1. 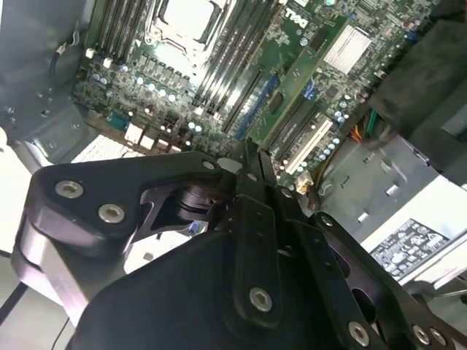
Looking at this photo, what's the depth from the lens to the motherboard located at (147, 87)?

0.348 m

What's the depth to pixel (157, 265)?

0.070 m

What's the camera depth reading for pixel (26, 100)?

0.267 m

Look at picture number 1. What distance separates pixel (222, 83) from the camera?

0.339 m

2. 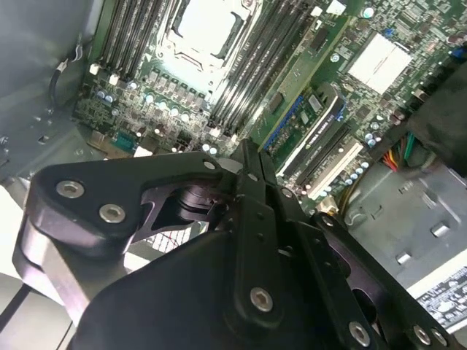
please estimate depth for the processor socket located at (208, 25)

0.262 m

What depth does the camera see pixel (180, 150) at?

0.332 m

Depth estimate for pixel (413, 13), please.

0.255 m

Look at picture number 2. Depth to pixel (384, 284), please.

0.098 m

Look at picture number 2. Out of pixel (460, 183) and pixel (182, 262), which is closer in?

pixel (182, 262)

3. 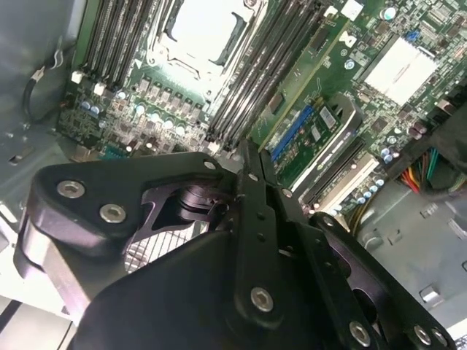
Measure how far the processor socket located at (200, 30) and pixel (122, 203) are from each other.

0.196 m

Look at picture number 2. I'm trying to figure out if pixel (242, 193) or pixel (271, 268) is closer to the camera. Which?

pixel (271, 268)

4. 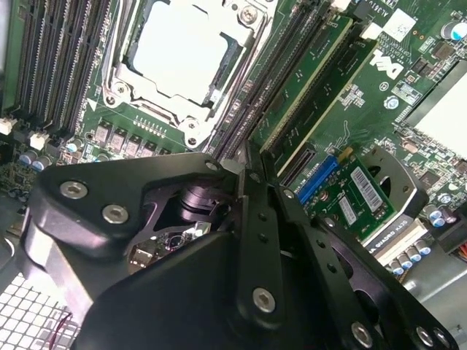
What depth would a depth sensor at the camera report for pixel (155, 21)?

0.148 m

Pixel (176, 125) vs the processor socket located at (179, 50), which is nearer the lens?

the processor socket located at (179, 50)

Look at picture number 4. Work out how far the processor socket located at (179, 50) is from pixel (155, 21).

0.018 m

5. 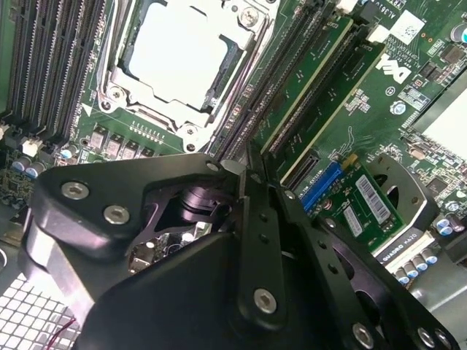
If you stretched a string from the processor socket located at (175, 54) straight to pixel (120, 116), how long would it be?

0.054 m

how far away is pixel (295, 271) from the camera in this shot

0.089 m

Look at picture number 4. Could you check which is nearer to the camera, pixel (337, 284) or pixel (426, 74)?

pixel (337, 284)

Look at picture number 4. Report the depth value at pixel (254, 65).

0.162 m

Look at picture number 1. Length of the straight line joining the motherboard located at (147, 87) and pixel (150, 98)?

0.014 m

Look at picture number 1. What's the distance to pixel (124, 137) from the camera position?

0.352 m

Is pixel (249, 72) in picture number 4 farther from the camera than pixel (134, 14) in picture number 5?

yes

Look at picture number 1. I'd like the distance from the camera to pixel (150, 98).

0.355 m

